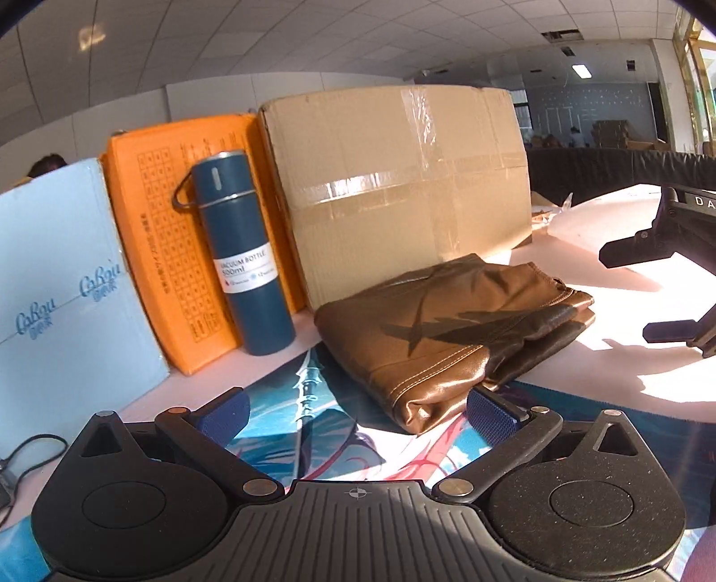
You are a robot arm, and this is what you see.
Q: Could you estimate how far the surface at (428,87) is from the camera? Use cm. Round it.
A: 39 cm
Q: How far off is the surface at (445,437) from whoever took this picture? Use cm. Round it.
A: 20 cm
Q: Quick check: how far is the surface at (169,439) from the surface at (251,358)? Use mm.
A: 290 mm
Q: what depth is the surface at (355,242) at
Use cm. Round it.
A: 41 cm
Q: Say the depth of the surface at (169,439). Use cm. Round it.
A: 8 cm
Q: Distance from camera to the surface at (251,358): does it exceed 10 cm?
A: yep
